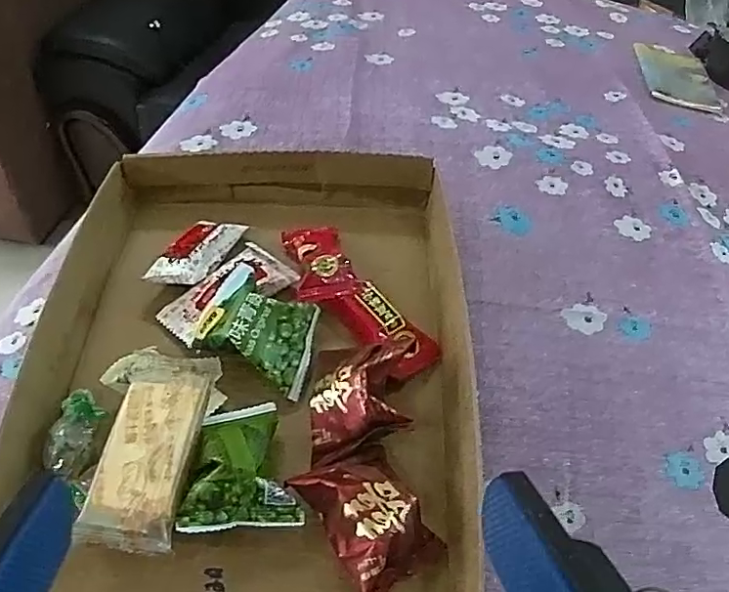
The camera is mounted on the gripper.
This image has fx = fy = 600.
Prompt: Which sits in front relative to the camera, the booklet near (676, 74) or the shallow cardboard tray near (460, 363)?
Response: shallow cardboard tray

Prompt: Can you tell how far the long biscuit pack near (144, 450) is from the camera (m)? Number only.
Response: 0.226

Prompt: Distance of the spot at (511, 283) relative to the long biscuit pack near (144, 450) (m)? Number only.
Response: 0.222

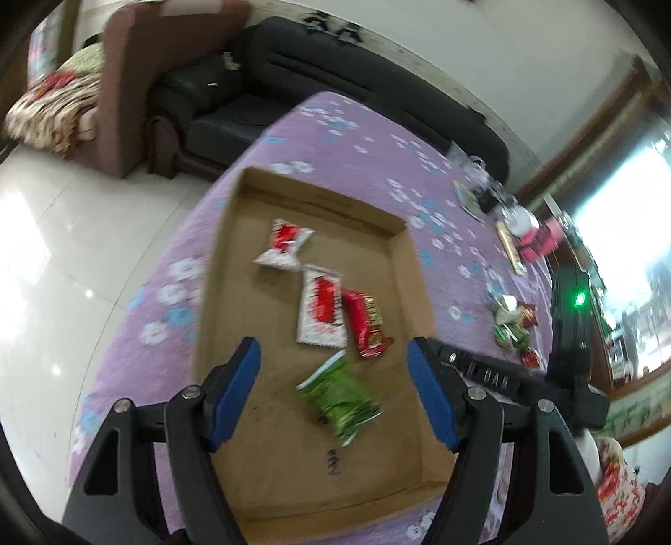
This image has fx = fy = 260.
Prompt: Which sits in front relative to the camera, the spot at (446, 312) or the black sofa near (269, 88)?
Response: spot at (446, 312)

Prompt: Can you tell how far the spot at (430, 279) is from the camera (m)? Number only.
Response: 0.328

Prompt: Distance of the red bar near (367, 325) relative to the green packet near (340, 394) (m)? Number only.
Response: 0.070

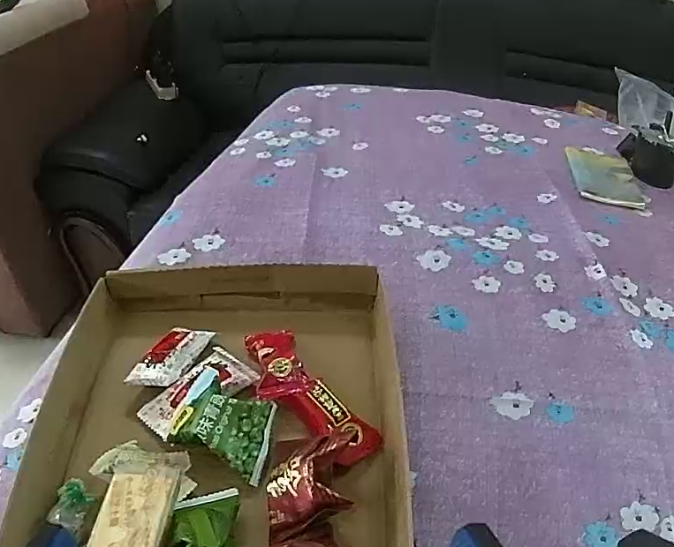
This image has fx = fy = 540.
Prompt: Which sits in front relative to the camera, the spot at (141, 8) or the snacks near (239, 434)?
Response: snacks near (239, 434)

Prompt: Can you tell how far the spot at (517, 108) is from the camera (m)? Number only.
Response: 0.699

Prompt: Distance of the spot at (517, 108) relative to the snacks near (239, 434) (m)? Number only.
Response: 0.607

